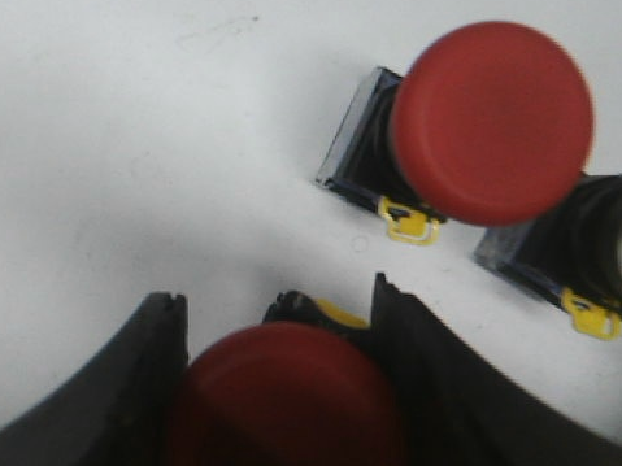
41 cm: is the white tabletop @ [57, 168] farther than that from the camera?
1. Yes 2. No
2
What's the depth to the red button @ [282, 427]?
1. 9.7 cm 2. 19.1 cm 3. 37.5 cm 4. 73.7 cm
1
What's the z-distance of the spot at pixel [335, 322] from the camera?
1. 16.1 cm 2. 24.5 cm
1
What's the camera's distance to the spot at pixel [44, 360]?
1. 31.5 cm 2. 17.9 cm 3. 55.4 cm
2
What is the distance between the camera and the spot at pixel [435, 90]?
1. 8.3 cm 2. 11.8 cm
2
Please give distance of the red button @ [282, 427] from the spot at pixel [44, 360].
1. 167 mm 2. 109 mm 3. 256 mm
2
